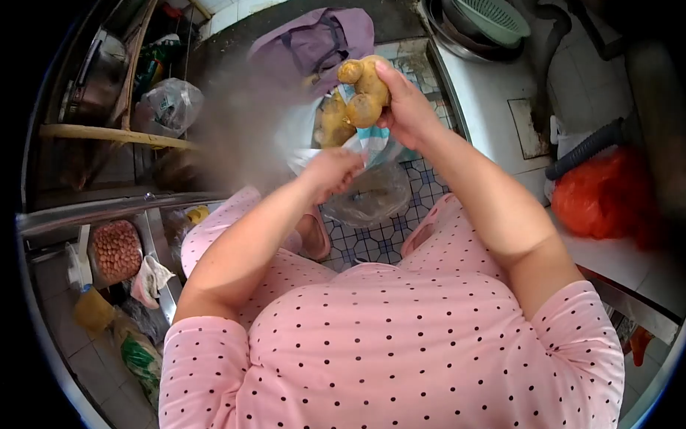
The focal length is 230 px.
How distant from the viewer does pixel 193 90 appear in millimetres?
465

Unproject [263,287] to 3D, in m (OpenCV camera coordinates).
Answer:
(-0.130, 0.116, 0.342)

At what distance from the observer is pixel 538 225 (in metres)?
0.19

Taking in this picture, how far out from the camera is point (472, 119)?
0.55 meters

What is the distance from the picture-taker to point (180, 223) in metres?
0.57

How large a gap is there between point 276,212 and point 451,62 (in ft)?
2.17

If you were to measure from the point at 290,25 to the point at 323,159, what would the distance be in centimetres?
42.4

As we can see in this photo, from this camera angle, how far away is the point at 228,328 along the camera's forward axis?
0.18m

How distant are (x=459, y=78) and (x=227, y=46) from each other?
2.664 feet

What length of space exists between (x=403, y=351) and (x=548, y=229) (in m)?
0.21

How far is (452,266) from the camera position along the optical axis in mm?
323

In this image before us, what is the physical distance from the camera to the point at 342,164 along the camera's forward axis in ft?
1.12

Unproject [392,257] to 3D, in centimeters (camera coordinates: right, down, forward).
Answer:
(16.2, 14.2, 73.4)

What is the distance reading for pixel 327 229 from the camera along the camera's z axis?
29.34 inches

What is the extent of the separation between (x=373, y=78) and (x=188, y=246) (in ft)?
1.21

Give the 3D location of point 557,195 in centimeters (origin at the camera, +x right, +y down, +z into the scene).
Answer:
(45.9, -4.2, 33.0)

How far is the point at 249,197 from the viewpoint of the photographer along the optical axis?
18.28 inches

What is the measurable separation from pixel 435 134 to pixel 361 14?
0.40 m
